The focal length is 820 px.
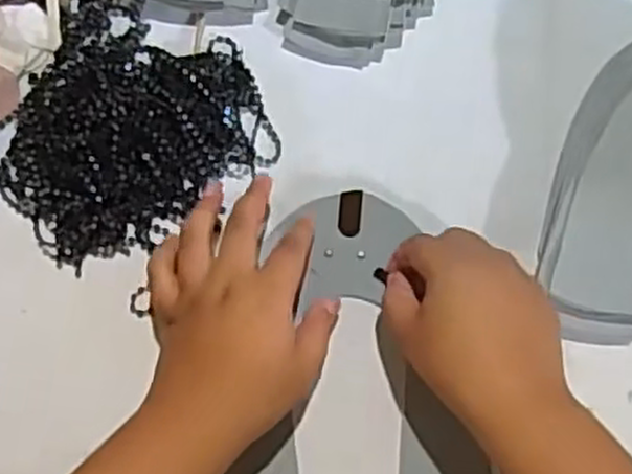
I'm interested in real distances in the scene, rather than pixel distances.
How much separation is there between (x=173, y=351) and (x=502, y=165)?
22.6cm

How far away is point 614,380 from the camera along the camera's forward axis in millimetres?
472

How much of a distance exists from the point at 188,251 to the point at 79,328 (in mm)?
90

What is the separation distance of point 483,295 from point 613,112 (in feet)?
0.458

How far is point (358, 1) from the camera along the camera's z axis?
48.9cm

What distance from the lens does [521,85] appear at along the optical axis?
0.508 meters

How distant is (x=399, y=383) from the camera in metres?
0.463

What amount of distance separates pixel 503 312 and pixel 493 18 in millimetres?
215

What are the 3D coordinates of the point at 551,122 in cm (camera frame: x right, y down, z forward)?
(14.3, -7.0, 50.1)

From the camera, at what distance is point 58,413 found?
1.510 ft

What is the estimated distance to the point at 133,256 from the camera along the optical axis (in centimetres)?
47.5

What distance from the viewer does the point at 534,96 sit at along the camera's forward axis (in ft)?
1.657

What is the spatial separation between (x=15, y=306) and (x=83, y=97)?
0.126 m

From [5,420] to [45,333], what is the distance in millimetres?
51

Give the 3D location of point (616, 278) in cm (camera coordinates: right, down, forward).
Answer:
(16.3, 2.2, 45.5)

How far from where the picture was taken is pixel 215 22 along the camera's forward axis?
50.7cm

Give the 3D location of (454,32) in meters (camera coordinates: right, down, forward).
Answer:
(0.087, -0.129, 0.515)

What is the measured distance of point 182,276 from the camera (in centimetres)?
42.4
